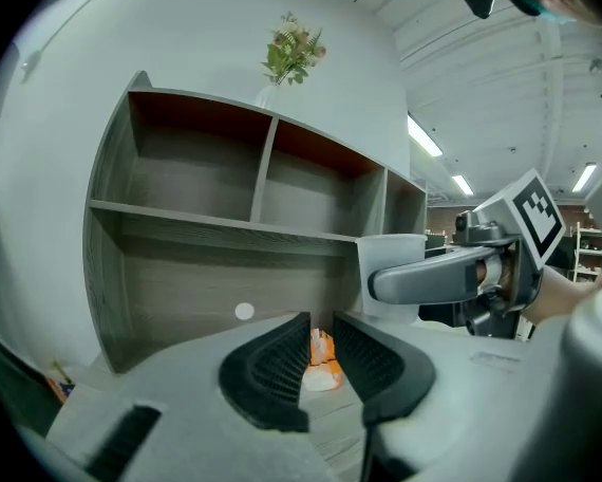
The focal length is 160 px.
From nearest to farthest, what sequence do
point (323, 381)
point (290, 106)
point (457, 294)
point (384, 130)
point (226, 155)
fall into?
point (457, 294) → point (323, 381) → point (226, 155) → point (290, 106) → point (384, 130)

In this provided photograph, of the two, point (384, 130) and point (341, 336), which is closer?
point (341, 336)

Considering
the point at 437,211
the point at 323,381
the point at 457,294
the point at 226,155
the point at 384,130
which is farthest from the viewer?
the point at 437,211

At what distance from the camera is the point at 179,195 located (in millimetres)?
307

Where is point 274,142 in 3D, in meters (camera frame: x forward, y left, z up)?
(0.342, 0.067, 0.234)

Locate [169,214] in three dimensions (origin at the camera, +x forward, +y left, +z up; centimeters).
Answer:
(20.6, 20.0, 3.9)

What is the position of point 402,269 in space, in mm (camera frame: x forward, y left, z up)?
(96, -70, -20)

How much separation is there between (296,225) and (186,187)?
281mm

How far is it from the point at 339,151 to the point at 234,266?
37.2cm

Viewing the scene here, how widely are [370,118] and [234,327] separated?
834mm

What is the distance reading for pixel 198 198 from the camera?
0.325 m

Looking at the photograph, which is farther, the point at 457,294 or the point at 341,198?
the point at 341,198

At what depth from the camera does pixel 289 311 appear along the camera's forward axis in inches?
17.15

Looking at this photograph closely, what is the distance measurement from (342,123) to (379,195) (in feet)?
0.946

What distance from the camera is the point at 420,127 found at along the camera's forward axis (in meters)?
1.284

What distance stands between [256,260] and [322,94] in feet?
1.820

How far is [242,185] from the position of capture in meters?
0.359

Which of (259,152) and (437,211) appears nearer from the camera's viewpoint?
(259,152)

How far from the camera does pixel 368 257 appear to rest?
0.124m

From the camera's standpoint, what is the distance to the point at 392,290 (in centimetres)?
9.7

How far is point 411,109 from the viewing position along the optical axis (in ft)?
4.664

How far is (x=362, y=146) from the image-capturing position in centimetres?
48.7

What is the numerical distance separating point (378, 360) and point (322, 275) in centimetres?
40.8
